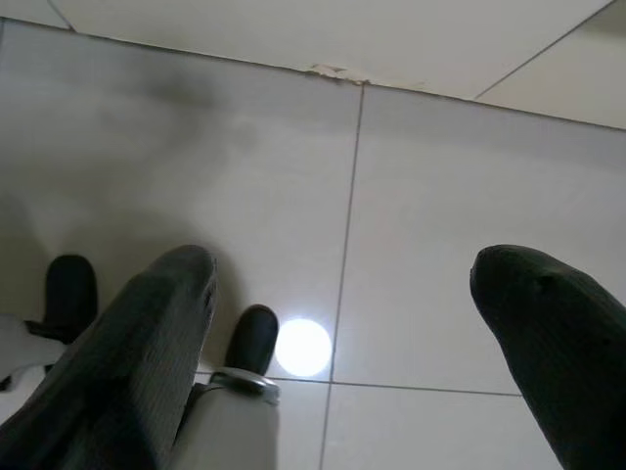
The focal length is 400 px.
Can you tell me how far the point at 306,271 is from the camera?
669mm

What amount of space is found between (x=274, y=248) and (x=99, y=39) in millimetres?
444

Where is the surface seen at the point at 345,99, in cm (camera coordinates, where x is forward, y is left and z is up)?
(69.0, -5.7, 23.2)

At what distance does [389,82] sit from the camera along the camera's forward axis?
2.070ft

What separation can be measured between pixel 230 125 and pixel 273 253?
0.226 metres

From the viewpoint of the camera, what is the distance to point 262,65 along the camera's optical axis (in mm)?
669

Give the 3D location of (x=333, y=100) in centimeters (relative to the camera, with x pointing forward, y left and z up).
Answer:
(68.7, -3.5, 22.9)

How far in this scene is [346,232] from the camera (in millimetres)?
681

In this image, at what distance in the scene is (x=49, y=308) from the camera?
601 millimetres

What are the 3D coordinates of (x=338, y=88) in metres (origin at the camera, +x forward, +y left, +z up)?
(0.689, -0.045, 0.250)

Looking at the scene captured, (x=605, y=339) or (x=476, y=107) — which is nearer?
(x=605, y=339)

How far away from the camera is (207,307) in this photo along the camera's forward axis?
95 mm

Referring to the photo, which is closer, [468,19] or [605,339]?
[605,339]

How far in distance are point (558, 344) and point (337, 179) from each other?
24.51 inches

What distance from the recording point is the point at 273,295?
0.659 meters

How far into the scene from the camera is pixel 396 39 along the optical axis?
1.649ft

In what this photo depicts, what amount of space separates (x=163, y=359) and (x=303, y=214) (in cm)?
60.7

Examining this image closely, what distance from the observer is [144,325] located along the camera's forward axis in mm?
64

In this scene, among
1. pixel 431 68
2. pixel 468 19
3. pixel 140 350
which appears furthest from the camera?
pixel 431 68

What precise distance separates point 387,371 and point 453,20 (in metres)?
0.538

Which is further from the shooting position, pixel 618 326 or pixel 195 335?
pixel 195 335

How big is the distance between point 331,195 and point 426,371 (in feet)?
1.153

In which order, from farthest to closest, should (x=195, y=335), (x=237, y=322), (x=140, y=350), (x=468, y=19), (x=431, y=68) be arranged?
1. (x=237, y=322)
2. (x=431, y=68)
3. (x=468, y=19)
4. (x=195, y=335)
5. (x=140, y=350)
